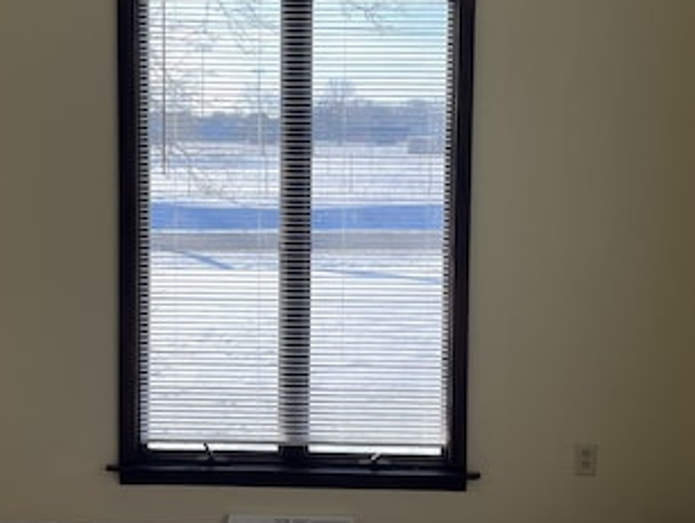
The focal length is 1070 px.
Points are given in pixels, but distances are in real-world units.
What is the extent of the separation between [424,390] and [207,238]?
3.21ft

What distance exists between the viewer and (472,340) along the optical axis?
12.8ft

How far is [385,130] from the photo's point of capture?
3.86 m

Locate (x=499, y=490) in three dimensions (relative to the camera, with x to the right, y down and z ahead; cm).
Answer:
(56, 84, 398)

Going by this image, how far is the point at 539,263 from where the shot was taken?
12.7 ft

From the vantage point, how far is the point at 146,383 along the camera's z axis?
3999 millimetres

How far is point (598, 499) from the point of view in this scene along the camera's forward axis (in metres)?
3.98

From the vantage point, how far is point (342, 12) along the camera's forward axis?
3810 mm

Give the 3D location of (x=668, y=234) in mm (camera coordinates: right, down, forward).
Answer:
(1154, -100, 3850)

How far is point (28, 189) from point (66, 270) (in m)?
0.33

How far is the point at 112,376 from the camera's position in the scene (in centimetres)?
396

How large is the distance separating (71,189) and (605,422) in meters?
2.13

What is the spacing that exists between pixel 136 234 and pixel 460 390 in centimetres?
131

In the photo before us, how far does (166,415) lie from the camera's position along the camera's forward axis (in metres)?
4.01

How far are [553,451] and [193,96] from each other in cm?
185

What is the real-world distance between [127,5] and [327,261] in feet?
3.85

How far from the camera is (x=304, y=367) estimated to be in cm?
398

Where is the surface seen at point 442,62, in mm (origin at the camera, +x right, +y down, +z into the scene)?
(343, -721, 3826)
